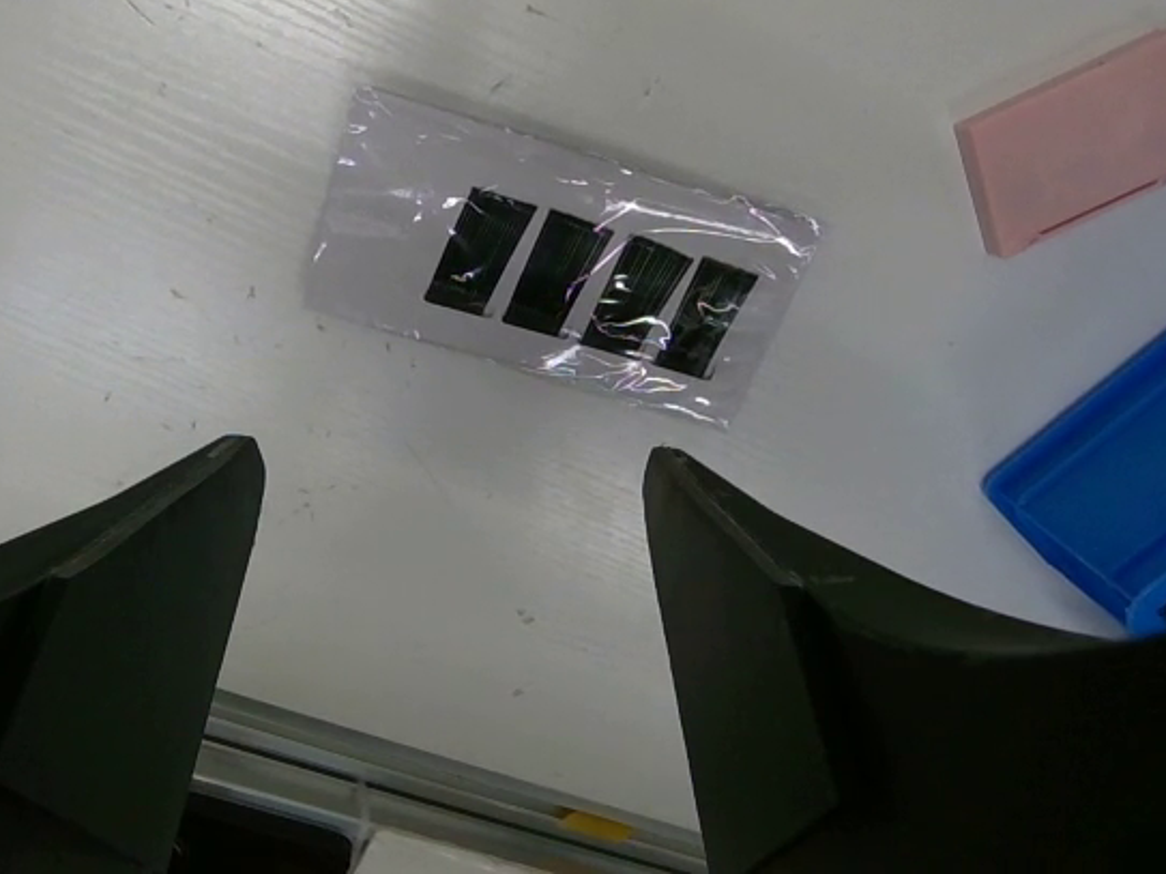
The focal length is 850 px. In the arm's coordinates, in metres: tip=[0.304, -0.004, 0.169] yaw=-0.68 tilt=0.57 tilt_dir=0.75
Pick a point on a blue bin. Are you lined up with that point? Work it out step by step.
Blue bin: pixel (1079, 488)
Going straight down, the gripper lands at: (428, 275)
Gap right in the image ≈ 0.239 m
Gap up in the image ≈ -0.076 m
Image right, in the arm's axes = (cos(yaw), sin(yaw)) = (cos(-0.68), sin(-0.68)) = (0.778, -0.629)
Image up, in the arm's axes = (-sin(yaw), cos(yaw)) = (0.629, 0.778)
Move = gap right × image right + gap up × image up = 0.239 × (0.778, -0.629) + (-0.076) × (0.629, 0.778) = (0.138, -0.209) m
Target = tip + move = (0.304, -0.004) + (0.138, -0.209) = (0.442, -0.213) m
Length of the move = √(0.138² + (-0.209)²) = 0.250 m
Lined up (within 0.02 m)? 0.250 ≥ 0.02, so no
